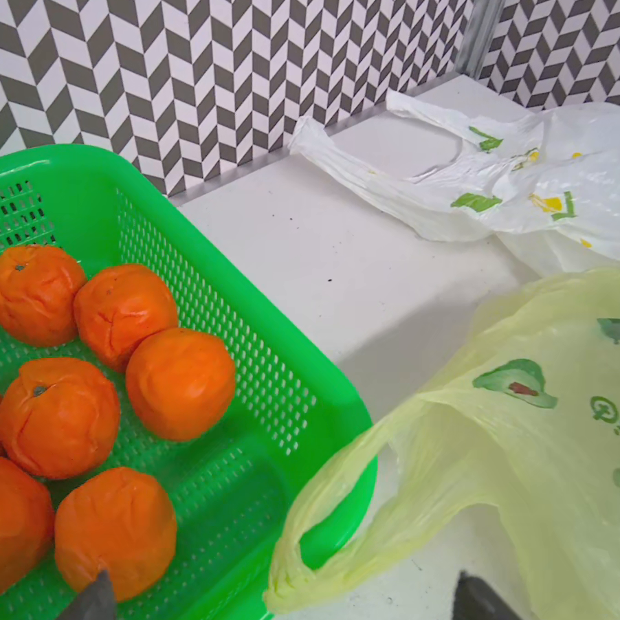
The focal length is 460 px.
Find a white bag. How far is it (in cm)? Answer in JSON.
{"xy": [591, 184], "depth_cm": 45.7}
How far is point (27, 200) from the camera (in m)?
0.380
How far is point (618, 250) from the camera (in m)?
0.450
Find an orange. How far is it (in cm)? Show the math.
Position in the image: (115, 530)
Edges: (55, 534), (176, 534)
Size in the image = 176 − 55 = 121 px
Physical size ≈ 6.6 cm
Distance = focal length × physical size ÷ size in the image = 460 × 6.6 ÷ 121 = 25.1 cm
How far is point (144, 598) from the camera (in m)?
0.283
